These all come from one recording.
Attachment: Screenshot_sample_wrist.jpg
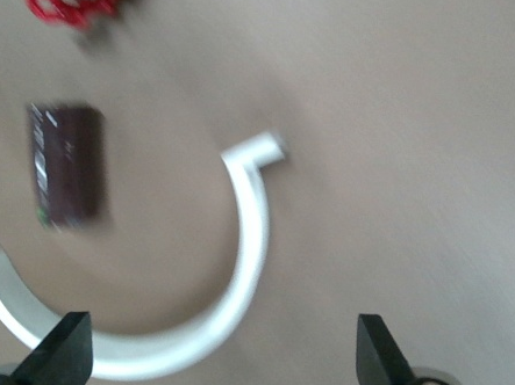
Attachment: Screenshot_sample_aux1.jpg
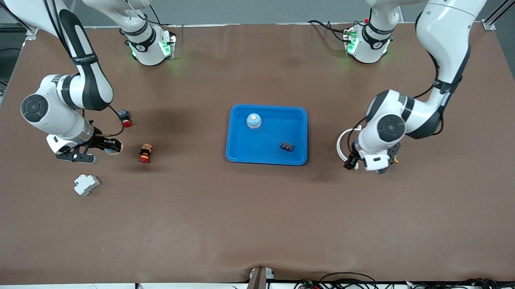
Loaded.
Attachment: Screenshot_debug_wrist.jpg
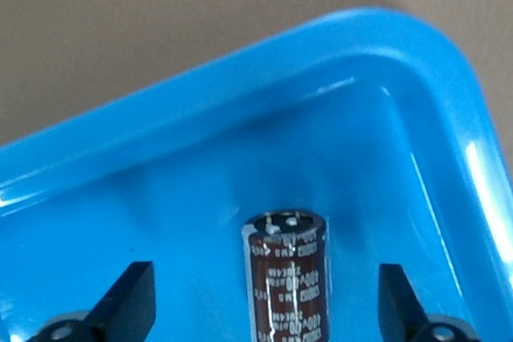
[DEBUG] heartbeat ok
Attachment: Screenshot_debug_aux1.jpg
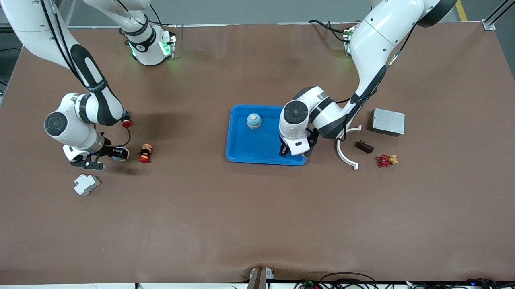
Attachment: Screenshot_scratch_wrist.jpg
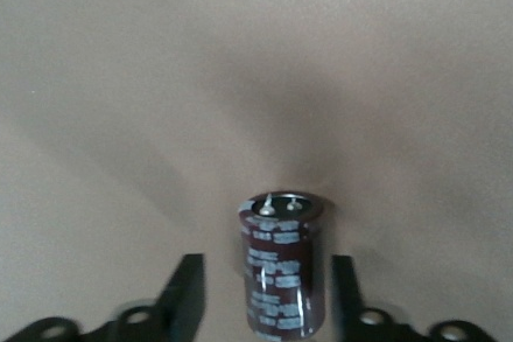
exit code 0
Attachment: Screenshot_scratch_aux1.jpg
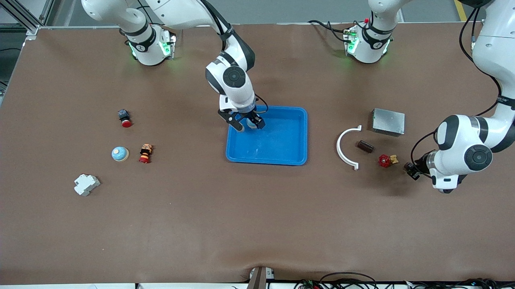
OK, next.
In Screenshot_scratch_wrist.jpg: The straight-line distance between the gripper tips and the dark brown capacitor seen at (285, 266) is 23 mm.
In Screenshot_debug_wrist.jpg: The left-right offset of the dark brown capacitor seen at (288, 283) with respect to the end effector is 9 mm right.
